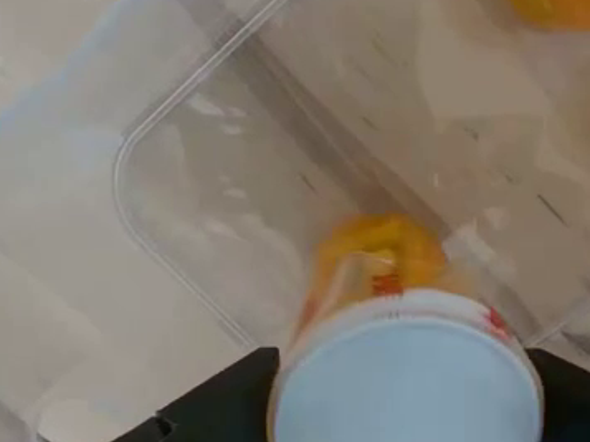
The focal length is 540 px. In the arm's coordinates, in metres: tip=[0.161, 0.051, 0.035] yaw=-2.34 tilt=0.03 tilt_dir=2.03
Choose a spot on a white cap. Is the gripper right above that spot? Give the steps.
White cap: pixel (405, 409)
Where the gripper would land: (407, 368)
Gap right in the image ≈ -0.002 m
Gap up in the image ≈ 0.006 m, ignoring height (the point only appears below the landing spot because of the viewpoint)
Image right, in the arm's axes = (cos(yaw), sin(yaw)) = (cos(-2.34), sin(-2.34)) = (-0.696, -0.718)
Image up, in the arm's axes = (-sin(yaw), cos(yaw)) = (0.718, -0.696)
Move = gap right × image right + gap up × image up = -0.002 × (-0.696, -0.718) + 0.006 × (0.718, -0.696) = (0.006, -0.003) m
Goal = tip + move = (0.161, 0.051) + (0.006, -0.003) = (0.167, 0.048) m
Length of the move = √(0.006² + (-0.003)²) = 0.007 m
Lined up (within 0.02 m)? 0.007 < 0.02, so yes
